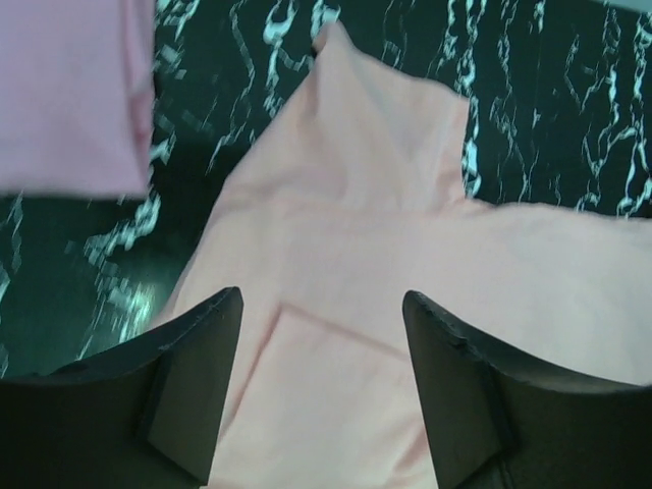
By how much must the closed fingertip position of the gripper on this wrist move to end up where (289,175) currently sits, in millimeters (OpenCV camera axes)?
(-30, -80, 185)

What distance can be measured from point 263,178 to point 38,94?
16.2 cm

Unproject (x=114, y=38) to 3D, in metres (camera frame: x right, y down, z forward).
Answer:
(-0.147, -0.145, 0.271)

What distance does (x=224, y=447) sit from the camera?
328mm

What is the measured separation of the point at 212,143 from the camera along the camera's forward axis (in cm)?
31.9

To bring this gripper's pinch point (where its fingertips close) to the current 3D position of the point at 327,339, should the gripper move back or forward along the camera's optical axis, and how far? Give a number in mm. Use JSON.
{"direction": "forward", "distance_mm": 197}

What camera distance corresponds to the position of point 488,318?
1.257 ft

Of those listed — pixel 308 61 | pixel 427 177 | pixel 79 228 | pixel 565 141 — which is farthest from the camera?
pixel 565 141

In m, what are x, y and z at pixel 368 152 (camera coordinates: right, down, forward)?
(0.036, -0.084, 0.349)

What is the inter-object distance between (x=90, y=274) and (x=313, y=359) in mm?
190

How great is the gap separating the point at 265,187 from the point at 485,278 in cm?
22.4

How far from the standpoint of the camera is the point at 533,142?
39.1 centimetres

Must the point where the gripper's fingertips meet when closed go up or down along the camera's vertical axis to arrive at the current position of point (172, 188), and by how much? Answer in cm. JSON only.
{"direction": "up", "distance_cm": 6.6}

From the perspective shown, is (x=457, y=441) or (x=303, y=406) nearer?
(x=457, y=441)

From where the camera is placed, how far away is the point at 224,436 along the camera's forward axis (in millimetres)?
328

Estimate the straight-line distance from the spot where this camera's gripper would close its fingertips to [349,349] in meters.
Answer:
0.215

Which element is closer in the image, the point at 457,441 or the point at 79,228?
the point at 457,441

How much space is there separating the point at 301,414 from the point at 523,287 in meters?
0.246

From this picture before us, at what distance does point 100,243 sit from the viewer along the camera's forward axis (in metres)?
0.302

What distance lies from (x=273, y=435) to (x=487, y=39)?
413 millimetres

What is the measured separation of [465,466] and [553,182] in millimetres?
389

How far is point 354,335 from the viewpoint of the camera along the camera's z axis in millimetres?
352

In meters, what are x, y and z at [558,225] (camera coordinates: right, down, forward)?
(0.234, -0.023, 0.399)

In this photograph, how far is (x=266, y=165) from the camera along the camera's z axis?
32.9cm

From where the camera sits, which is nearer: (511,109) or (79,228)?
(79,228)

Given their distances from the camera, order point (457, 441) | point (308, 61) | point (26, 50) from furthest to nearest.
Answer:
point (308, 61), point (26, 50), point (457, 441)

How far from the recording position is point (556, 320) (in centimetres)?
40.2
